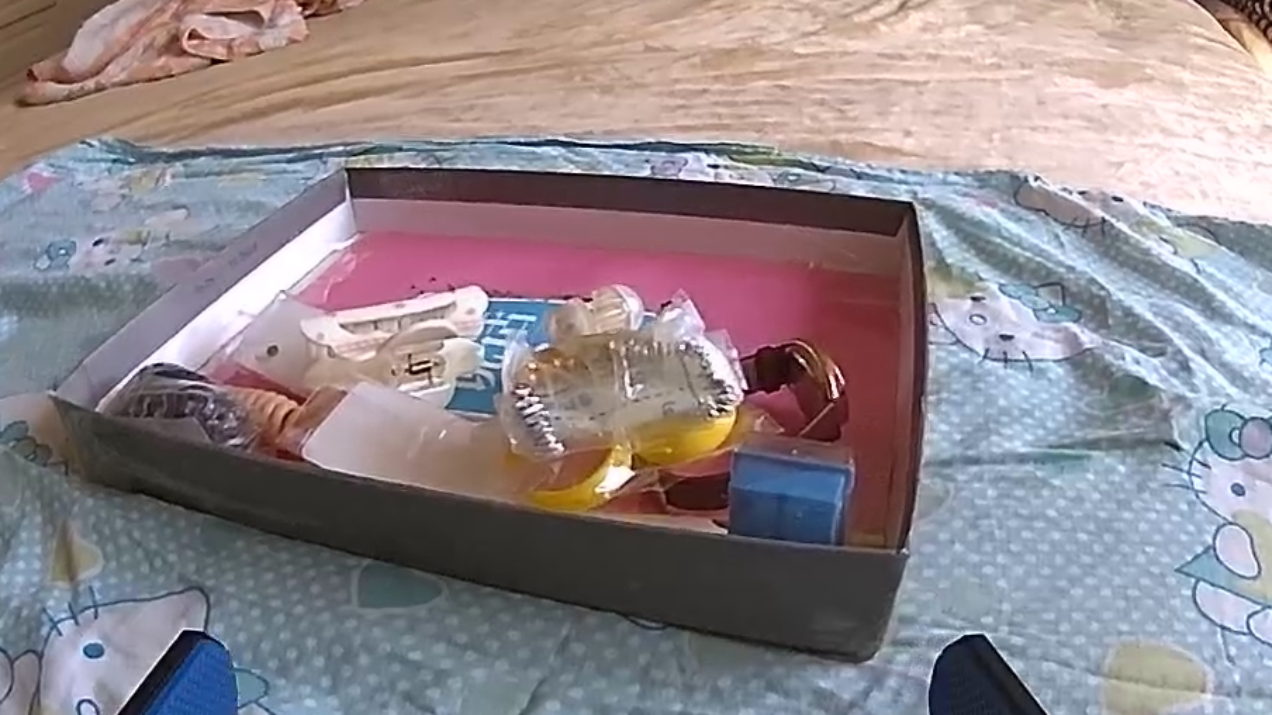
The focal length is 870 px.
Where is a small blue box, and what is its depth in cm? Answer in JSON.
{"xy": [788, 486], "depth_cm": 21.2}
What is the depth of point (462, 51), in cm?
80.9
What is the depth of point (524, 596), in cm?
24.9
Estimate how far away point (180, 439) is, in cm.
26.1
